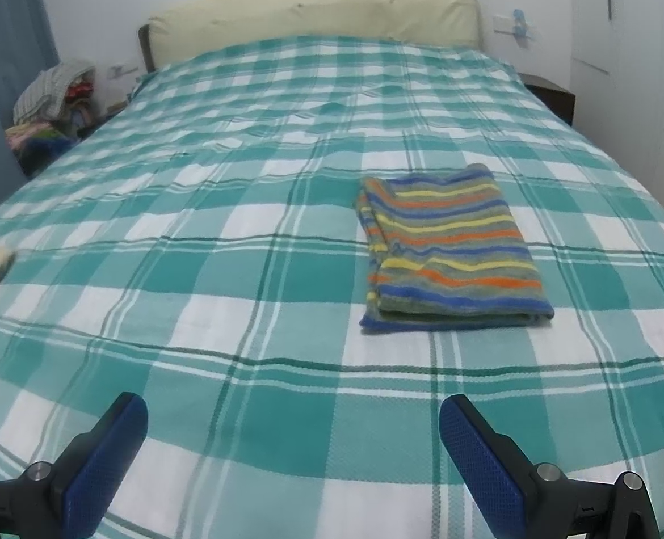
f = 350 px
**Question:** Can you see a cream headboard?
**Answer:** Yes.

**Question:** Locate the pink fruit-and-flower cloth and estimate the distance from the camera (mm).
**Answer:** Not in frame.

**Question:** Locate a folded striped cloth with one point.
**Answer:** (x=452, y=250)

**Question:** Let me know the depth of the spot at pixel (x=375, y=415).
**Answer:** 244 mm.

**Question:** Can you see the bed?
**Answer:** Yes.

